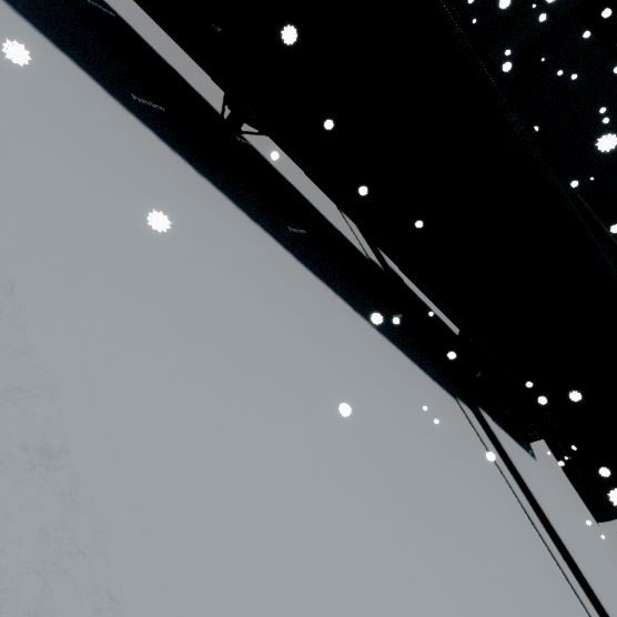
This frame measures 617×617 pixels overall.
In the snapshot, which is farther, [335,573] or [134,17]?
[134,17]

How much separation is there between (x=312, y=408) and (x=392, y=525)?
1.96 metres

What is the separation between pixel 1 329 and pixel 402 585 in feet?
17.5

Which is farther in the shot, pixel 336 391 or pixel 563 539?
pixel 563 539

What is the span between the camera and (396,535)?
5.03 m

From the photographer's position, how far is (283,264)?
663 cm

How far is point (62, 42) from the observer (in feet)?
17.5

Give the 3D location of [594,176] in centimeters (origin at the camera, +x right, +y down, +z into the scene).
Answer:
(983, -454, 1273)

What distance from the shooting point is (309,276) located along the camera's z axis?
710 cm

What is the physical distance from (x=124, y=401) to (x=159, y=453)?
585mm

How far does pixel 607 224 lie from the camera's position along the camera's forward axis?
1269cm

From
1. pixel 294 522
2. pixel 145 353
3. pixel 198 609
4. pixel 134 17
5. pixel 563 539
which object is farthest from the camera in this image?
pixel 563 539

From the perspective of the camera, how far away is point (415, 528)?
5419 millimetres

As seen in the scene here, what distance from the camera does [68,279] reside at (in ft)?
11.4

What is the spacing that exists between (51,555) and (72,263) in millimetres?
2582

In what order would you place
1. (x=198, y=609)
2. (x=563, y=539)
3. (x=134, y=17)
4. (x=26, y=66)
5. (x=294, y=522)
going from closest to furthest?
(x=198, y=609)
(x=294, y=522)
(x=26, y=66)
(x=134, y=17)
(x=563, y=539)

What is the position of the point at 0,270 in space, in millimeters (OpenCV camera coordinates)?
(-2739, -340, 3029)

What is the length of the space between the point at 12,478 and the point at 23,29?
239 inches

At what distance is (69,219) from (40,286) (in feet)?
3.28

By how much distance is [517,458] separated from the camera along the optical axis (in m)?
9.53

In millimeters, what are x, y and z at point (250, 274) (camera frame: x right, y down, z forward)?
(-958, -549, 5724)

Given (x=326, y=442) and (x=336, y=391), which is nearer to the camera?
(x=326, y=442)

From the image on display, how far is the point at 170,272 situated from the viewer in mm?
4496
